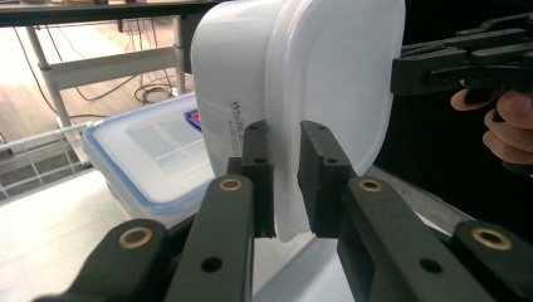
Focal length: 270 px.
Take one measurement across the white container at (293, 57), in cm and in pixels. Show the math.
True span ≈ 13.1 cm
Opposite edges: (203, 120), (387, 120)
Apparent span = 387 - 203 = 184 px
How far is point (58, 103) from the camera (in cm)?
142.5
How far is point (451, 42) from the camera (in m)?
0.188
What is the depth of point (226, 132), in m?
0.164
